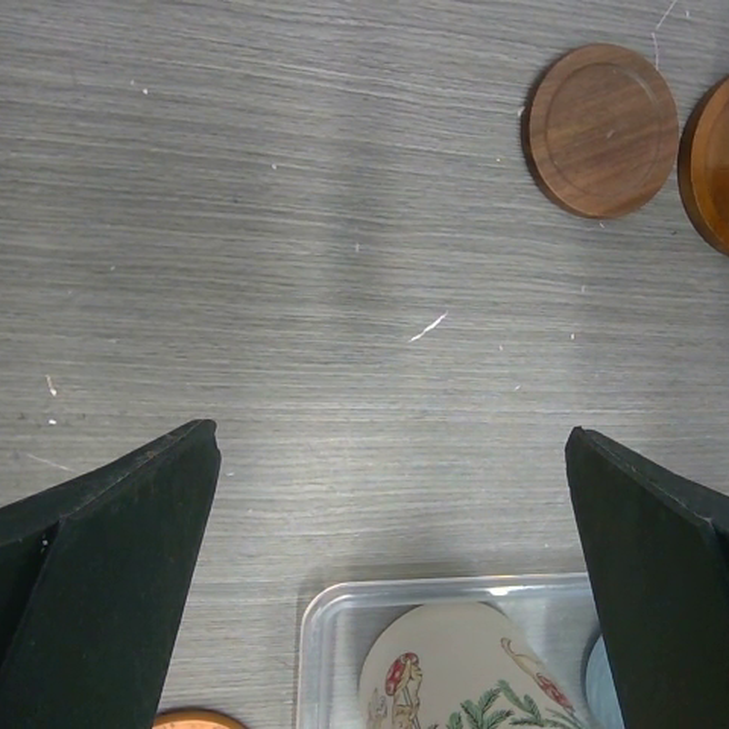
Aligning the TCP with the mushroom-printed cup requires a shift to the right.
